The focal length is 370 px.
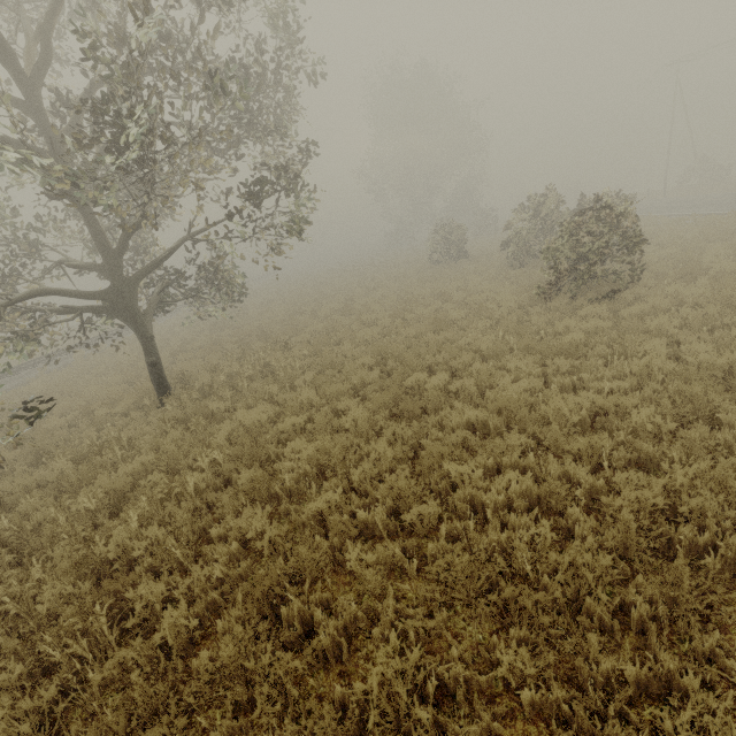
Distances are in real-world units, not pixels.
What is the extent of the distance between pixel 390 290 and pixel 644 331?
46.4 ft

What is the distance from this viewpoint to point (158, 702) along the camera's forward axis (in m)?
3.36

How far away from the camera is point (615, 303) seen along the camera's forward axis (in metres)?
10.5

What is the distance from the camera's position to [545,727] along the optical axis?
2.83m

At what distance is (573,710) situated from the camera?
9.47ft

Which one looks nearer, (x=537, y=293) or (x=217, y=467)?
(x=217, y=467)

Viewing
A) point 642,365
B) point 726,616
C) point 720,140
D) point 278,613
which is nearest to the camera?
point 726,616

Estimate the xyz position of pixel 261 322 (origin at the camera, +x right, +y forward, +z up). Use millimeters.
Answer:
(-5754, 19906, 2457)

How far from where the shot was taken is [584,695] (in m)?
2.86

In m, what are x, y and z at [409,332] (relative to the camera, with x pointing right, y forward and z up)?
(1.31, 11.48, 1.09)

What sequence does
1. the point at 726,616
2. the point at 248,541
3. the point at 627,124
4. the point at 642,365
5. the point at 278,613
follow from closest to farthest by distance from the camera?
the point at 726,616 → the point at 278,613 → the point at 248,541 → the point at 642,365 → the point at 627,124

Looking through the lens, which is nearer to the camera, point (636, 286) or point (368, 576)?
point (368, 576)

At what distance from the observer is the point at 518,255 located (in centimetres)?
1762

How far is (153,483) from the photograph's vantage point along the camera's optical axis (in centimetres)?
689

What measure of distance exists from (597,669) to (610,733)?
1.88ft

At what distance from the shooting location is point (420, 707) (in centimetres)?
287

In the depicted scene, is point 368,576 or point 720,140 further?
point 720,140

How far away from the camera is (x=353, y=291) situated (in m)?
23.0

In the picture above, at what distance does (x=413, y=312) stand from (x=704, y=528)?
38.2 feet

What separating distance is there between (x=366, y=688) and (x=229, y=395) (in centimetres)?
831

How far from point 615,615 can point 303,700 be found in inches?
118
